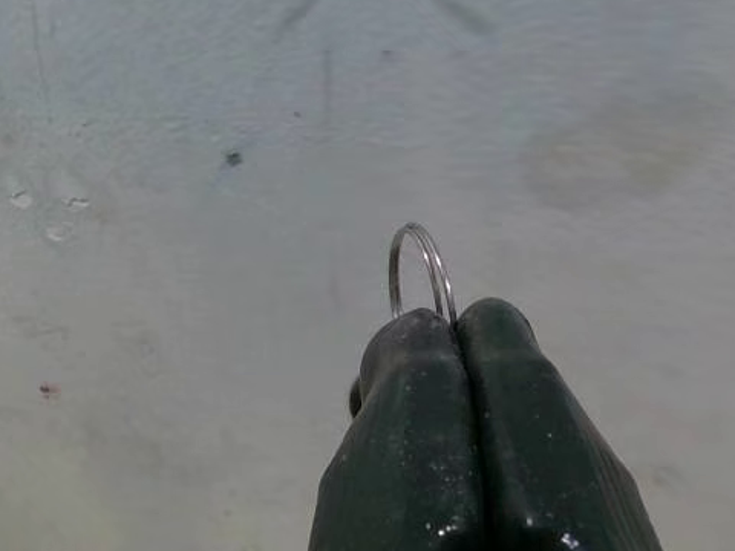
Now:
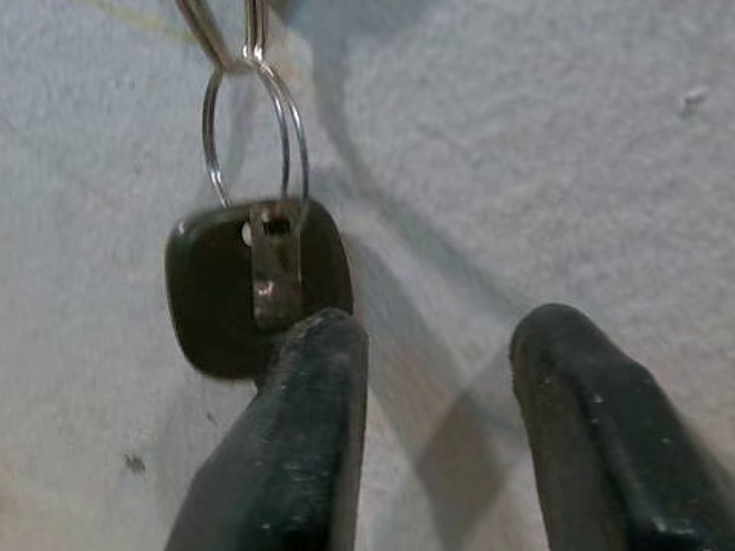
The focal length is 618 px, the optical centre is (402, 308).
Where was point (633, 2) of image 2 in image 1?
out of view
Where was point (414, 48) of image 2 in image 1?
out of view
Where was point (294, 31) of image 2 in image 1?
out of view
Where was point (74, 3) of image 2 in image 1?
out of view
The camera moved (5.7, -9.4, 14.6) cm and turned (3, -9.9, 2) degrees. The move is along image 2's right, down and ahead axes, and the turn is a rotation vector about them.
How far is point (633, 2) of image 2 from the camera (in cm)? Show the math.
Match in image 1: out of view, so can't triangulate
Depth ~ 7.9 cm
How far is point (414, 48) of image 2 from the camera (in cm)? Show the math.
Match in image 1: out of view, so can't triangulate
Depth ~ 9.4 cm
